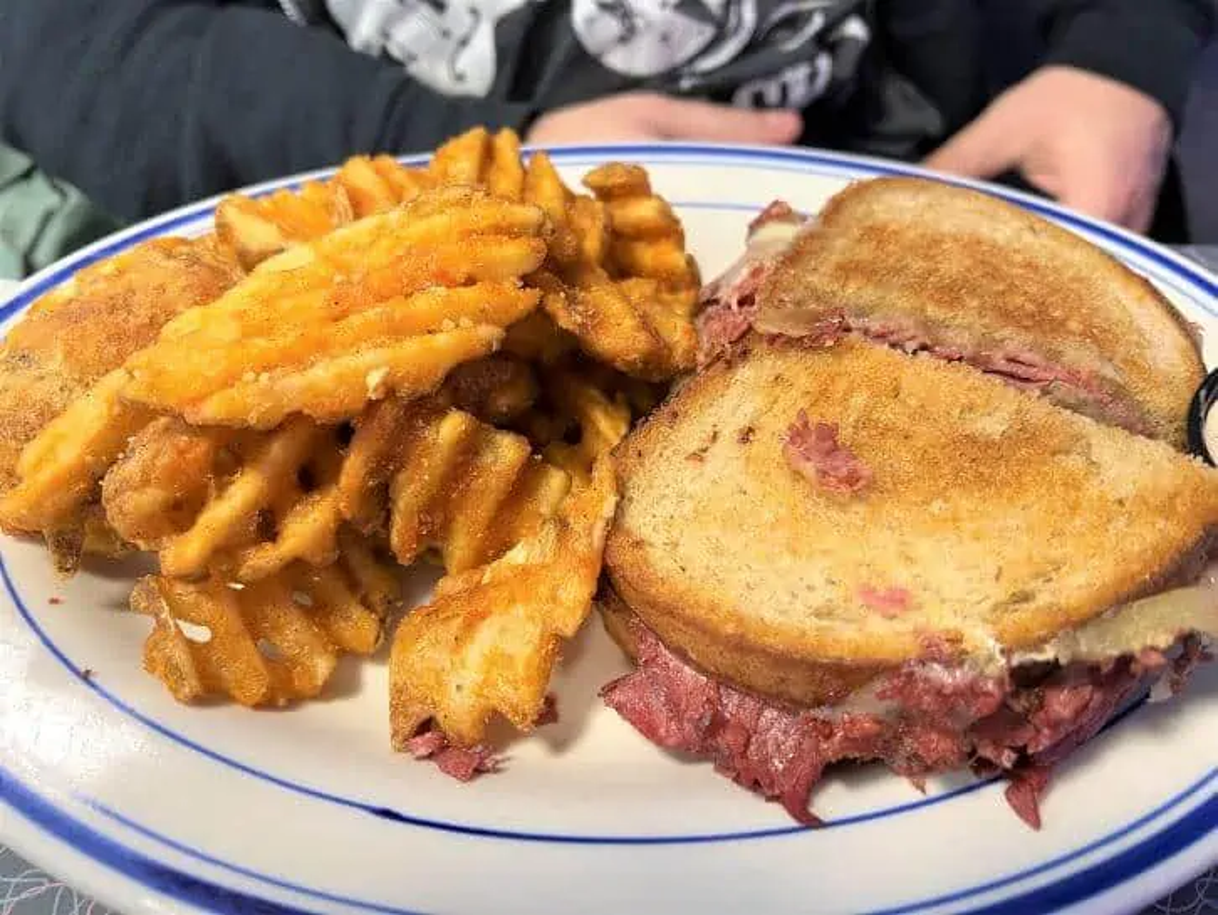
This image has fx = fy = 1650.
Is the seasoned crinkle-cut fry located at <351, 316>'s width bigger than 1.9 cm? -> Yep.
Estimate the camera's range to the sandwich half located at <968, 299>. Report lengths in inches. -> 15.1 in.
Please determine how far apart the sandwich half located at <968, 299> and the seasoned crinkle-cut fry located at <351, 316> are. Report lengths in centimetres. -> 14.8 cm.
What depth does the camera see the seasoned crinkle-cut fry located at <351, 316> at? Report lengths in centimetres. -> 31.8 cm.
